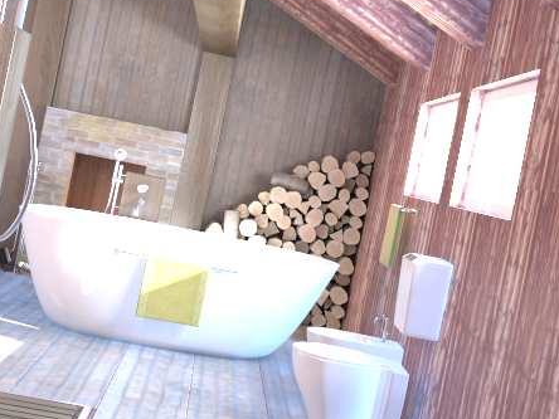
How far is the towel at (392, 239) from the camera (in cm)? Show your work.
Edges: (398, 204), (385, 266)
Real size ≈ 37.2 cm
Size in pixels = √((398 - 385)² + (266 - 204)²) = 63 px
Focal length ≈ 1120 px
Distance = focal length × real size / size in pixels = 1120 × 37.2 / 63 = 661.3 cm
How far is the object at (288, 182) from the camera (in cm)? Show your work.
Edges: (271, 176), (310, 190)
Real size ≈ 33.1 cm
Size in pixels = √((310 - 271)² + (190 - 176)²) = 41 px
Distance = focal length × real size / size in pixels = 1120 × 33.1 / 41 = 904.2 cm
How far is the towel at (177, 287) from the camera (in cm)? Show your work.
Edges: (141, 285), (204, 297)
Real size ≈ 36.7 cm
Size in pixels = √((204 - 141)² + (297 - 285)²) = 64 px
Distance = focal length × real size / size in pixels = 1120 × 36.7 / 64 = 642.2 cm
